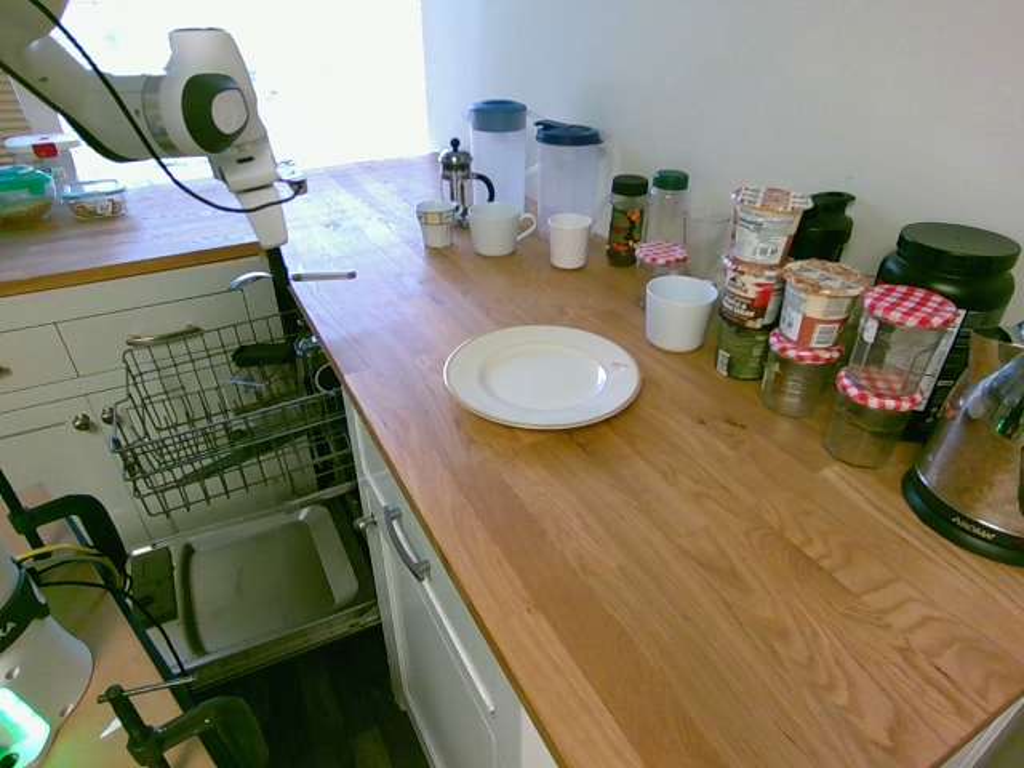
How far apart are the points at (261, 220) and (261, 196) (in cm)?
3.0
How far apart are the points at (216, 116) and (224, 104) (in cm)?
2.1
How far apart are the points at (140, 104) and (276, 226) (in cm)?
19.5
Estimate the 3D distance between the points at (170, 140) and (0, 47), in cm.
16.6
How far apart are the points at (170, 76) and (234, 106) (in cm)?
7.0
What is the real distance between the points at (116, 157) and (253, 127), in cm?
16.6
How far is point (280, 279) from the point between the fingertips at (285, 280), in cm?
1.6
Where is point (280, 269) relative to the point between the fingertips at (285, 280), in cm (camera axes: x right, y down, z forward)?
0.2, -1.3, -2.7
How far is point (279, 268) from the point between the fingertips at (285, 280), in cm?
3.3
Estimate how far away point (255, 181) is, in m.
0.795
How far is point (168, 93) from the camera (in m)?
0.688
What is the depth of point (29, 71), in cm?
61.8
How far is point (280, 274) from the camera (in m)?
0.948
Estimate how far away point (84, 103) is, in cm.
68.9
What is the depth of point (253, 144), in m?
0.814
